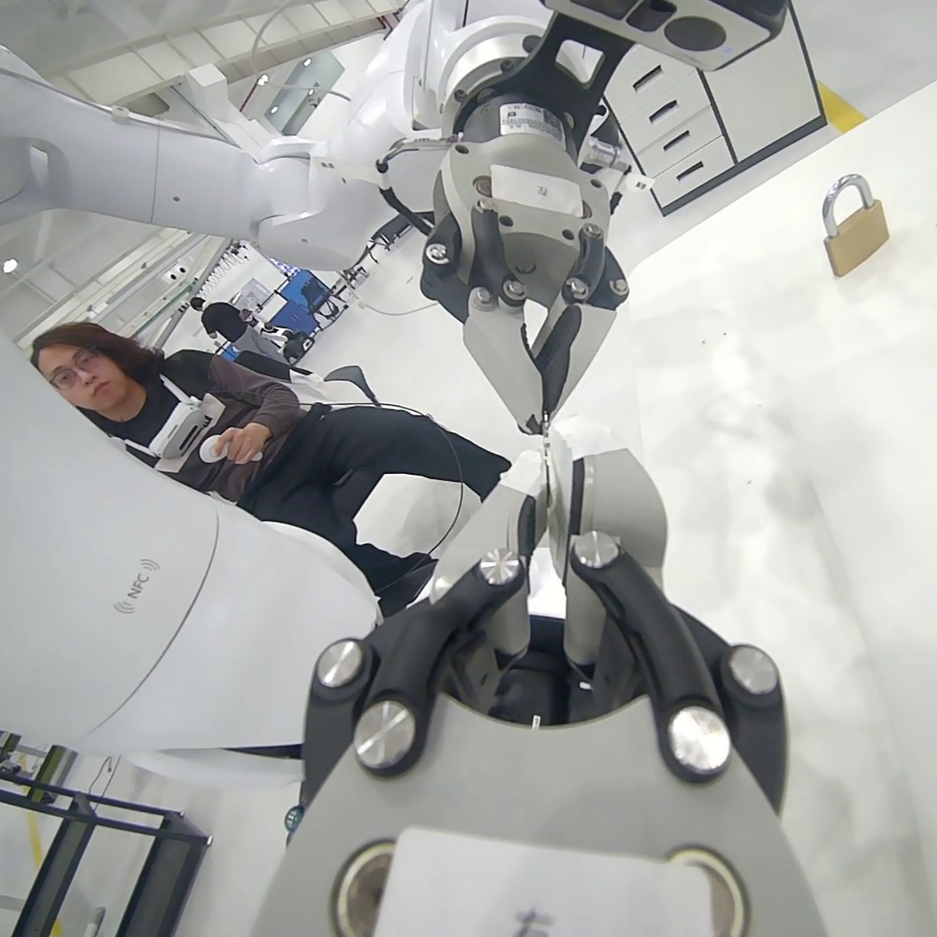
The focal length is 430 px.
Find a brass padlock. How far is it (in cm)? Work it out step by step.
Pixel: (861, 235)
Opposite edges: (825, 230), (884, 215)
Apparent size = √((884 − 825)² + (230 − 215)²) = 61 px
Actual size ≈ 4.0 cm
Distance = focal length × actual size ÷ apparent size = 430 × 4.0 ÷ 61 = 28.2 cm
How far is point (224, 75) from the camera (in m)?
4.160
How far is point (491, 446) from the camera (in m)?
1.892
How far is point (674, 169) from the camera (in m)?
1.858
